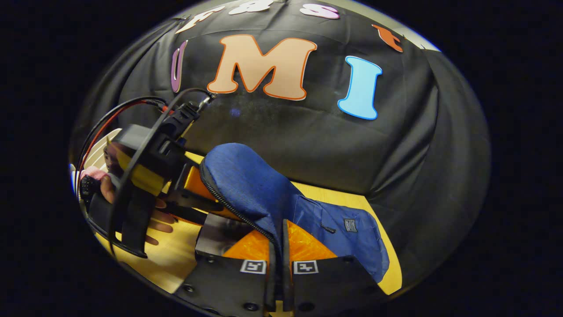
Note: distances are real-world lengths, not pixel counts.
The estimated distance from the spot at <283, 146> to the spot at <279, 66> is 346 mm.
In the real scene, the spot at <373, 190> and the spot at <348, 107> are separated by 450 mm, point to point.
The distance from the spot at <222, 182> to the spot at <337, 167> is 520 mm.
